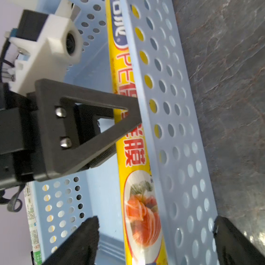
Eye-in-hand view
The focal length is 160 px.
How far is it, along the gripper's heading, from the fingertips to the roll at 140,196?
Around 2.1 centimeters forward.
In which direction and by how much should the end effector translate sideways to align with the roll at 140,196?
Roughly 1.0 centimeters to the left for the roll at 140,196.
